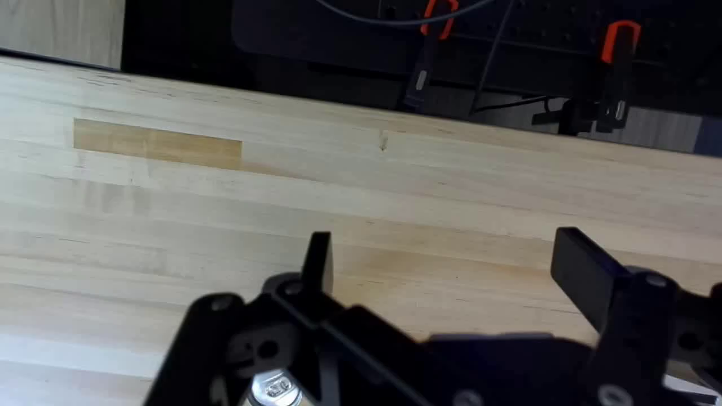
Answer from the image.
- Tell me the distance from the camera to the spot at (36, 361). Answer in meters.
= 0.509
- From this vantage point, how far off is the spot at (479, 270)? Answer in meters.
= 0.493
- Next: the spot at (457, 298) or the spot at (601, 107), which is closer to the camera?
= spot at (601, 107)
